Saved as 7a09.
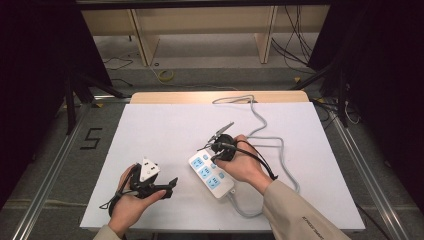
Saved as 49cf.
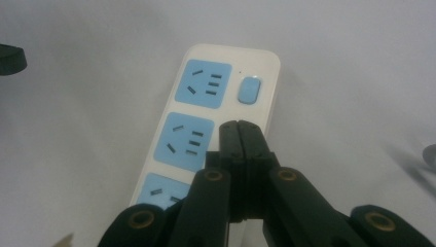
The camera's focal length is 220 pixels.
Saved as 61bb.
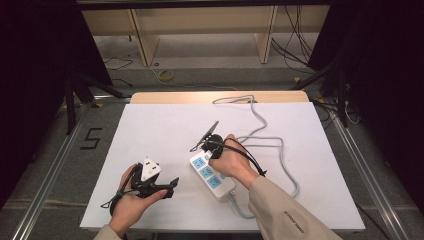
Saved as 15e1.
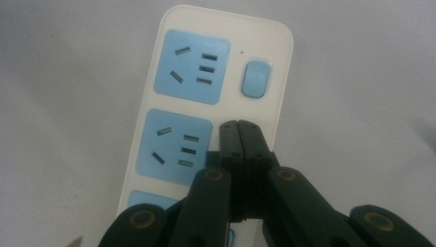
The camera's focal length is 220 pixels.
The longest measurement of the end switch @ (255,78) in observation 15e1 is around 0.017 m.
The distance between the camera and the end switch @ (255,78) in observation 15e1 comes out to 0.105 m.
